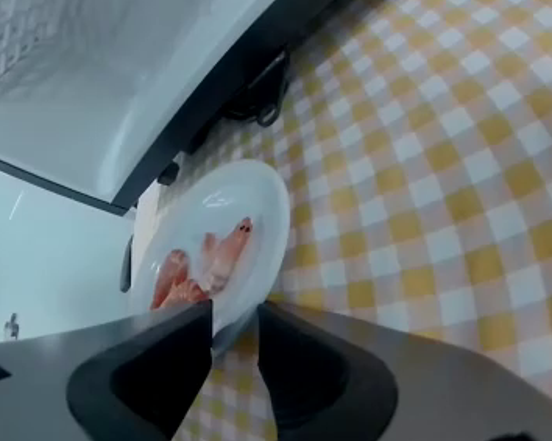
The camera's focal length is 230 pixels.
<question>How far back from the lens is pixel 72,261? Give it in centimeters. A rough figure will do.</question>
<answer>The depth is 102 cm.</answer>
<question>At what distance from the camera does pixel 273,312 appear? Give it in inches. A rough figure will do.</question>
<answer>About 4 in.</answer>
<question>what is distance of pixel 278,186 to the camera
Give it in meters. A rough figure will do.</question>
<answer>It's about 0.12 m away.</answer>
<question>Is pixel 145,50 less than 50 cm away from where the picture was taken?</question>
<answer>Yep</answer>
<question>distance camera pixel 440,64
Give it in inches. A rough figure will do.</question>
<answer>Depth: 3 in.</answer>
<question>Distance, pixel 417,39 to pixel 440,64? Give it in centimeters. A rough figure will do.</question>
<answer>It's about 2 cm.</answer>
